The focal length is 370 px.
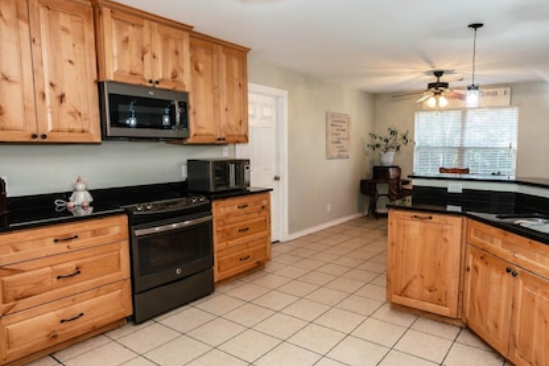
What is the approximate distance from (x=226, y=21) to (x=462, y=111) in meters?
4.79

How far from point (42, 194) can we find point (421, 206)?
2940 millimetres

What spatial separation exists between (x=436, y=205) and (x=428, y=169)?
412cm

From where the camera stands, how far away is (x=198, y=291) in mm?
3363

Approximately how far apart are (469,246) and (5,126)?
10.6 feet

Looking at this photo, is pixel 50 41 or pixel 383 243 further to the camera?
pixel 383 243

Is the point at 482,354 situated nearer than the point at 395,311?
Yes

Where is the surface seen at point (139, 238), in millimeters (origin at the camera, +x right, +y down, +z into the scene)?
(-991, 422, 2920)

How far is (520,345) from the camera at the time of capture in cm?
196

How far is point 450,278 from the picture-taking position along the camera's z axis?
2604mm

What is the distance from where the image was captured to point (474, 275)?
2.42 metres

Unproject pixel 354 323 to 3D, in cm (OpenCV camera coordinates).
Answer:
(64, 111, 281)

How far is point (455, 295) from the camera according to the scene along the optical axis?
2.59 meters

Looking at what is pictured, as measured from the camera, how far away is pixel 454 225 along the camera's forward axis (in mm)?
2564

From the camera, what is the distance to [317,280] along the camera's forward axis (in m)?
3.73

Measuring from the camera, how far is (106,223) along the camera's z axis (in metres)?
2.79

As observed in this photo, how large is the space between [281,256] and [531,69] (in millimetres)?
4228

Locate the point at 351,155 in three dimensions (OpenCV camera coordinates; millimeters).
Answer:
(1463, -509, 6631)

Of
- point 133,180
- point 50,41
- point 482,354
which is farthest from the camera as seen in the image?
point 133,180

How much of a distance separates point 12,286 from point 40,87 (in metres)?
1.30

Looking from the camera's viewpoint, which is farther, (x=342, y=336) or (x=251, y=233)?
(x=251, y=233)

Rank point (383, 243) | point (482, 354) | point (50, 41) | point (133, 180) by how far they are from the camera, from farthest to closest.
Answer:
point (383, 243)
point (133, 180)
point (50, 41)
point (482, 354)

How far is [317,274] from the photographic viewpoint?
3921 millimetres
